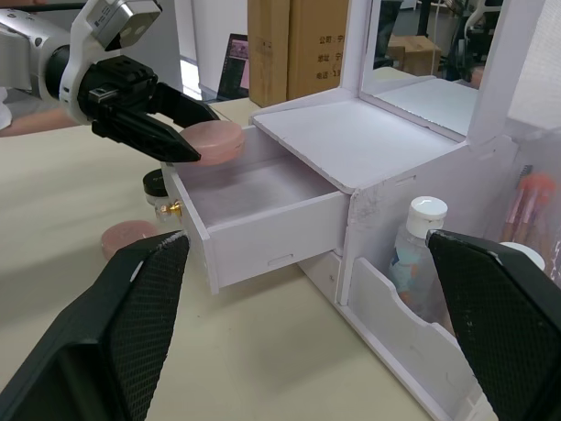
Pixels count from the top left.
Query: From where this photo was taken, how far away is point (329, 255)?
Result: ~27.7 cm.
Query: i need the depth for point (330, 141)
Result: ~29.5 cm.
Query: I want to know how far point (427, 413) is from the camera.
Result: ~22.9 cm.
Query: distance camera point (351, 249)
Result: ~25.6 cm.
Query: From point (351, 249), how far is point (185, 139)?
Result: ~14.5 cm.
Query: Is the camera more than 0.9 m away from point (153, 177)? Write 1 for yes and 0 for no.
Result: 0
